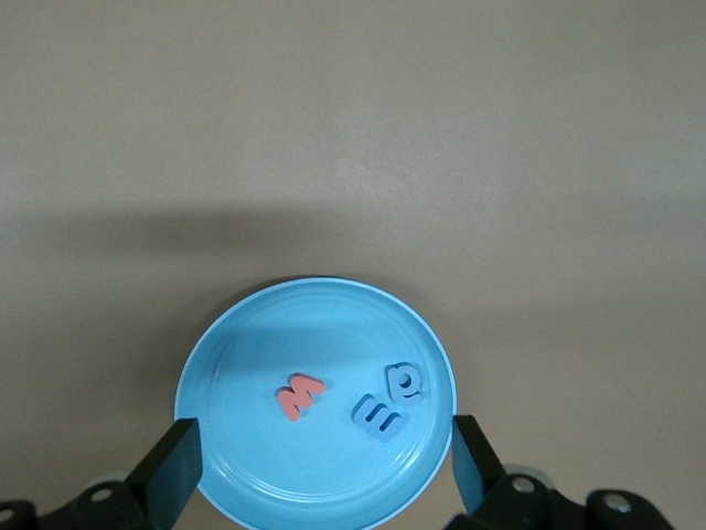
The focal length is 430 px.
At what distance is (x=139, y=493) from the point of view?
111mm

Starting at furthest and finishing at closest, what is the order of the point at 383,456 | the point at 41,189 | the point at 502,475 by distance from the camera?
the point at 383,456 → the point at 41,189 → the point at 502,475

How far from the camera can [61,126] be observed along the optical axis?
278 mm

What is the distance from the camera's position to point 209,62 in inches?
11.14

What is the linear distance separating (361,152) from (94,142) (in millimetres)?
179

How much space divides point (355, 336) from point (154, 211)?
165mm

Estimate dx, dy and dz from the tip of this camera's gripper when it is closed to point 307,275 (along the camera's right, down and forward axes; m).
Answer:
(-0.024, -0.053, 0.145)

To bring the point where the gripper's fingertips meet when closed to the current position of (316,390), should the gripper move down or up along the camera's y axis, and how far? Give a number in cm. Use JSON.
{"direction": "down", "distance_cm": 3.0}

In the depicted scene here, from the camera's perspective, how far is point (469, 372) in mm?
333

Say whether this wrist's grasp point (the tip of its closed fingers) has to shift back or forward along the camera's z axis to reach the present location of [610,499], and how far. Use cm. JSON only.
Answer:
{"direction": "back", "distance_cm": 6.8}

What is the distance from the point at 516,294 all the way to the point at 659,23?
0.23m

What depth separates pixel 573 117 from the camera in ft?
1.04

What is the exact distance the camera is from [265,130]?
0.961ft

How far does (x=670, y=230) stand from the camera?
338 millimetres

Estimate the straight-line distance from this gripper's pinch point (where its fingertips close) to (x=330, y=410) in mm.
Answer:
162

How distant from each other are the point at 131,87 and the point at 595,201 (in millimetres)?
343

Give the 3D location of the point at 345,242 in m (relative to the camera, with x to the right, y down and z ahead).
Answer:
(-0.007, -0.018, 0.309)

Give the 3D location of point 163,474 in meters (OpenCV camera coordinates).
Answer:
(-0.054, 0.059, 0.120)

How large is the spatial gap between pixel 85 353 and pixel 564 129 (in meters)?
0.38

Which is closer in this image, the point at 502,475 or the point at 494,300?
the point at 502,475

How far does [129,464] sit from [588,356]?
364mm

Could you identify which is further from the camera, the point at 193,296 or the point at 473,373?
the point at 473,373

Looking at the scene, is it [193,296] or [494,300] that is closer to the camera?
[193,296]

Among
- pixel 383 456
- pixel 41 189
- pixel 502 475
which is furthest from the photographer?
pixel 383 456

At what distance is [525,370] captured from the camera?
33.9cm

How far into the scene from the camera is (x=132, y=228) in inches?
11.45

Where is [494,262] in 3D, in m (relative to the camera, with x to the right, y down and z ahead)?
(0.106, -0.003, 0.324)
